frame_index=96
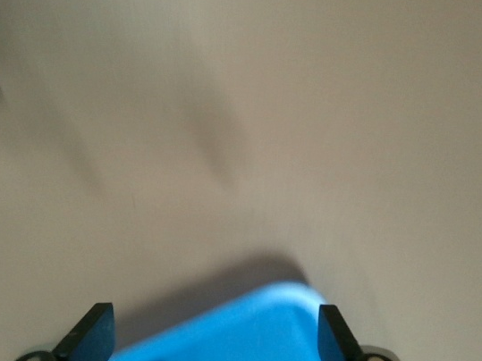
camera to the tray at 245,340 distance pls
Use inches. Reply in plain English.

It's about 11.0 in away.

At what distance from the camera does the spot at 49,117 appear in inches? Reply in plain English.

Depth: 9.4 in.

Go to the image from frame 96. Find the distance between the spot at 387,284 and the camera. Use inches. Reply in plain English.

The depth is 11.2 in.

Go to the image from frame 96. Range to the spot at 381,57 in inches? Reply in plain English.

About 9.9 in from the camera.

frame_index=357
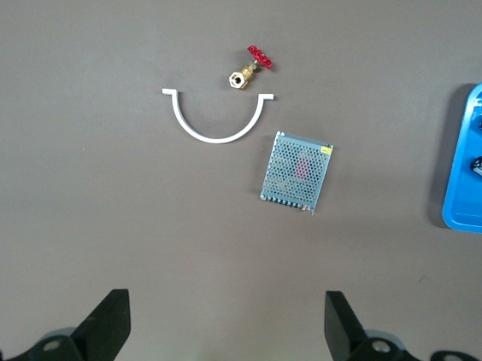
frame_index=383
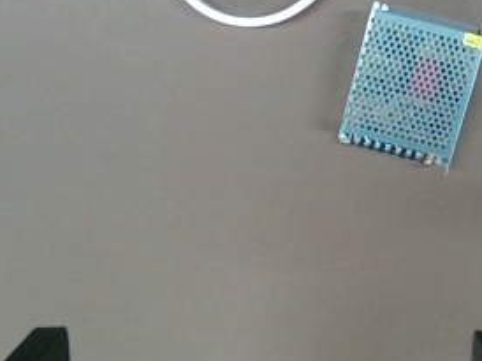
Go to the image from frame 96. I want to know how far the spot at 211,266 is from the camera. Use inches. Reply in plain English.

Its depth is about 10.5 in.

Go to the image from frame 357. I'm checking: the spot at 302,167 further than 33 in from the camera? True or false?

false

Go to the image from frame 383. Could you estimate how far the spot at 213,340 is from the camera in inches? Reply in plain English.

27.7 in or so.

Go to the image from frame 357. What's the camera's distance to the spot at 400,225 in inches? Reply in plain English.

About 24.5 in from the camera.

